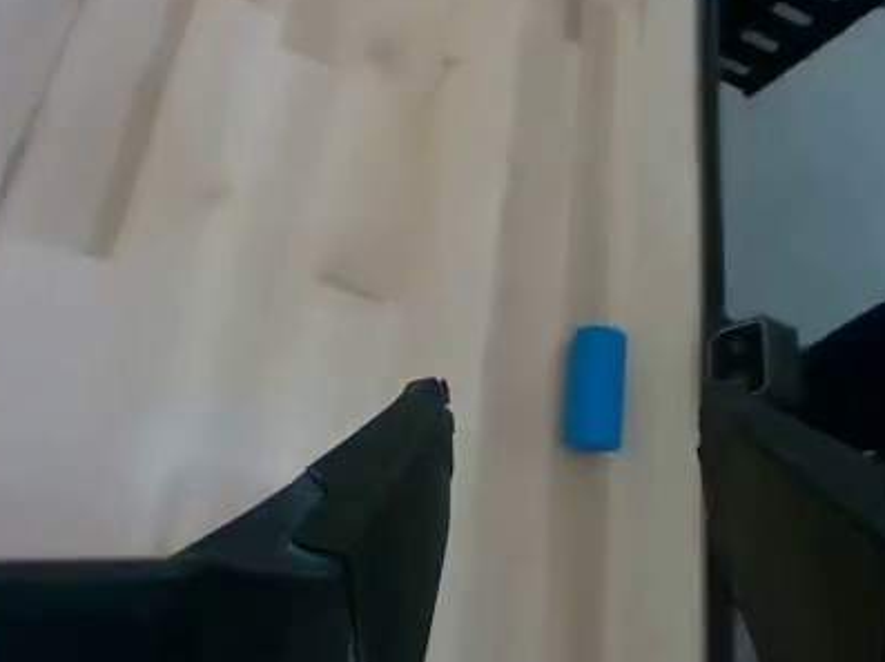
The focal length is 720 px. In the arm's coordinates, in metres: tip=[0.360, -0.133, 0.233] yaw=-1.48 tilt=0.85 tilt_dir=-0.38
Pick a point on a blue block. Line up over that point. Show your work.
Blue block: at (598, 346)
Where the gripper would land: (279, 517)
Gap right in the picture ≈ 0.146 m
Gap up in the picture ≈ 0.089 m
Picture right, in the arm's axes = (cos(yaw), sin(yaw)) = (cos(-1.48), sin(-1.48)) = (0.091, -0.996)
Picture up, in the arm's axes = (-sin(yaw), cos(yaw)) = (0.996, 0.091)
Move = gap right × picture right + gap up × picture up = 0.146 × (0.091, -0.996) + 0.089 × (0.996, 0.091) = (0.102, -0.137) m
New position = tip + move = (0.360, -0.133) + (0.102, -0.137) = (0.462, -0.270) m
Distance to move = √(0.102² + (-0.137)²) = 0.171 m
Already lined up (within 0.02 m)? 0.171 ≥ 0.02, so no
